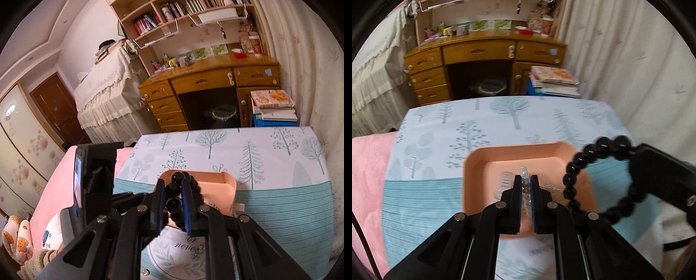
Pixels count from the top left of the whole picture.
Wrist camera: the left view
camera-to-tablecloth near <185, 245> distance - 21.3 centimeters.
depth reading for the surface at <230, 182> - 24.8 centimeters.
farther object (the surface at <191, 203> | the surface at <254, 189>) - The surface at <254, 189>.
